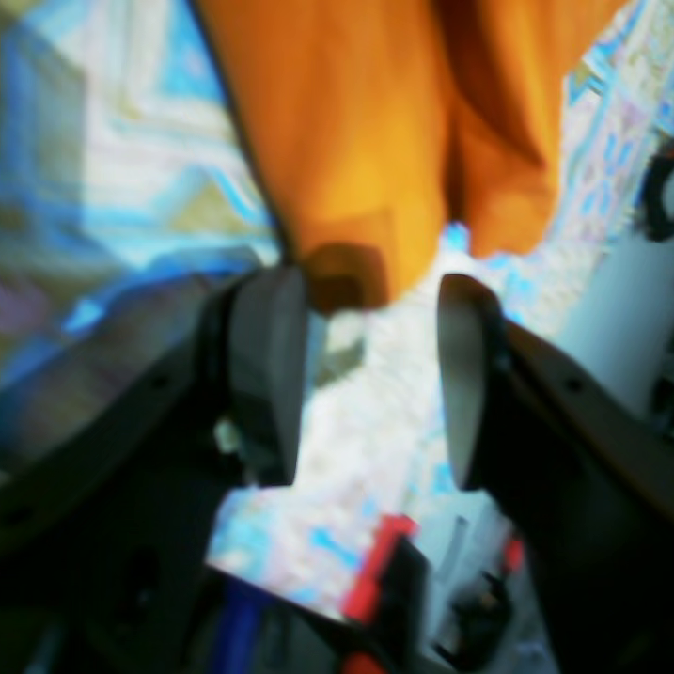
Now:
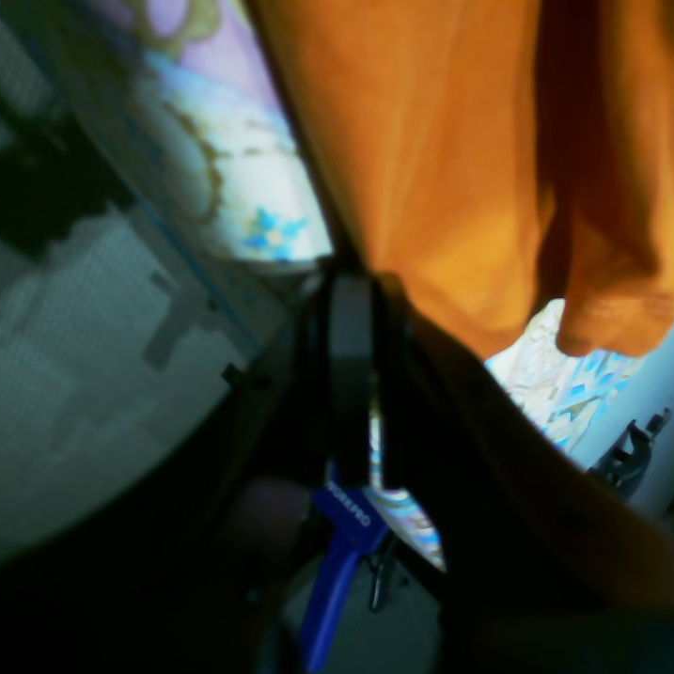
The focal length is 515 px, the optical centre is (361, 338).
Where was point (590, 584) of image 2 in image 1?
on the gripper
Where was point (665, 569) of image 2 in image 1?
on the gripper
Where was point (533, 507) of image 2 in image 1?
on the gripper
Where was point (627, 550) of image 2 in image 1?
on the gripper
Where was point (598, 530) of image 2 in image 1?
on the gripper
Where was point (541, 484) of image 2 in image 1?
on the gripper
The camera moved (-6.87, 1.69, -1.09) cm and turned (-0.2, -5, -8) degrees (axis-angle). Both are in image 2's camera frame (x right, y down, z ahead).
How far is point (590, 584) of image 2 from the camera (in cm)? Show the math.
Same point in image 1: it moves with the camera, so can't triangulate
Depth by eye ≈ 5.1 cm
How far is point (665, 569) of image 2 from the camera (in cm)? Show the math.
Same point in image 1: it moves with the camera, so can't triangulate
Depth by eye ≈ 5.4 cm
